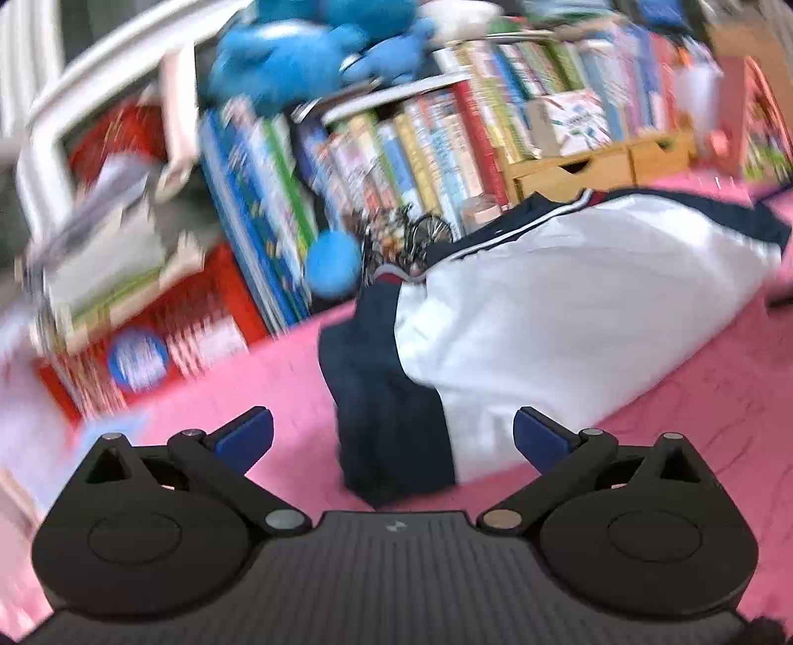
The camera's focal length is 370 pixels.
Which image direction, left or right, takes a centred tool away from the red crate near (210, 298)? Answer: right
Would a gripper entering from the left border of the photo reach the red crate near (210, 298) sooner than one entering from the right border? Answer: yes
